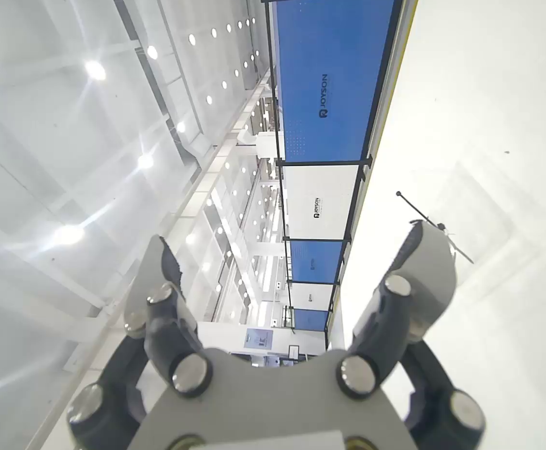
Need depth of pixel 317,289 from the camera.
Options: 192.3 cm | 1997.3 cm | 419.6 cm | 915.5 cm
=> 419.6 cm
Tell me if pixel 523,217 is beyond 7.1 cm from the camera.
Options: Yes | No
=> Yes
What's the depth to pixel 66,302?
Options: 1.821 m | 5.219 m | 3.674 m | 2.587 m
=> 2.587 m
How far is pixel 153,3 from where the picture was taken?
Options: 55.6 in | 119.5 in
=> 119.5 in
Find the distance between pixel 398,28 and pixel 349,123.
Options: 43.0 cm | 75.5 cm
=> 75.5 cm
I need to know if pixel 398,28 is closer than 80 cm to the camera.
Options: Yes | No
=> No
